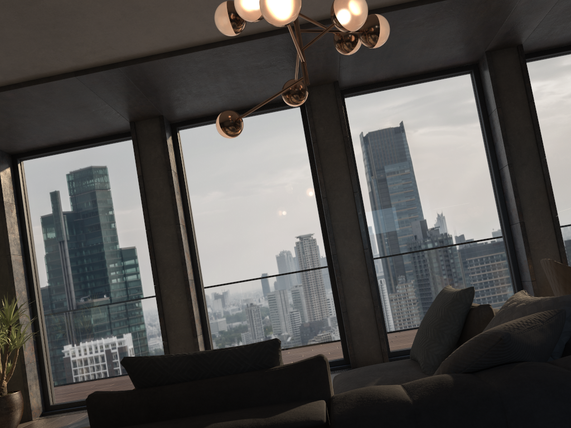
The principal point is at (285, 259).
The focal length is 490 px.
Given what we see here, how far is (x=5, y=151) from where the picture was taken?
18.4ft

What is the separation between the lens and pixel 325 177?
17.0 ft

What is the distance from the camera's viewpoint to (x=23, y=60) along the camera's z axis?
390 centimetres

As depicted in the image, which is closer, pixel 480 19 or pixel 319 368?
pixel 319 368

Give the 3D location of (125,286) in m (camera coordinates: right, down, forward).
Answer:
(-1.81, 0.31, 5.57)

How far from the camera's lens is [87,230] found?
18.5 feet

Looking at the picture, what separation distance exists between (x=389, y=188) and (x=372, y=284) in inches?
44.0

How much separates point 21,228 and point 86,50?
262 centimetres

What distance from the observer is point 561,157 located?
5.25m

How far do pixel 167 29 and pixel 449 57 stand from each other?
9.57 ft

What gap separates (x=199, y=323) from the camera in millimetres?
5323

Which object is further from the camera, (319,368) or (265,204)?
(265,204)

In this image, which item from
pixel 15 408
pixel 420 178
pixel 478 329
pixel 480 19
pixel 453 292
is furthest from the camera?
pixel 420 178

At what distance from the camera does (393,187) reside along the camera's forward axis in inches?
212

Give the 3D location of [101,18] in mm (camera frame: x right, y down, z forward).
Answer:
(-1318, -1726, 3534)

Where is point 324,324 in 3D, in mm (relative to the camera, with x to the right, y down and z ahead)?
(428, 708, 5363)

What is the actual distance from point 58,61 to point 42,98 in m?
0.64

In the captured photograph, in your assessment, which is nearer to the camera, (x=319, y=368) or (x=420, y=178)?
(x=319, y=368)

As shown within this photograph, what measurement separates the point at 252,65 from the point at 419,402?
13.0ft

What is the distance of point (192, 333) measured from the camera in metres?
5.20

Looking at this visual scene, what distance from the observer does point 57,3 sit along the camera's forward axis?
3286 millimetres

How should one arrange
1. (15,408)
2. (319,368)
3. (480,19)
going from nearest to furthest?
(319,368)
(480,19)
(15,408)

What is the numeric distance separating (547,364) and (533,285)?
400 cm
